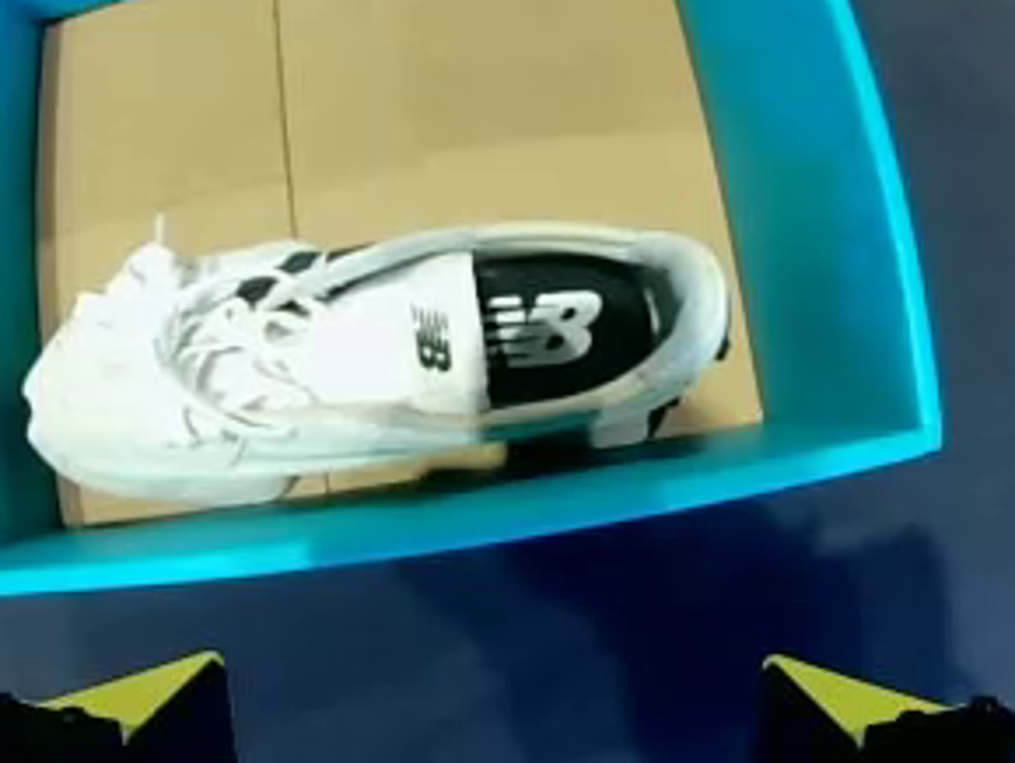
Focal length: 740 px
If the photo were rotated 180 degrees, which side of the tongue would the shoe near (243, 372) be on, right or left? right
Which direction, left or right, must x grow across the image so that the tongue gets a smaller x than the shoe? left
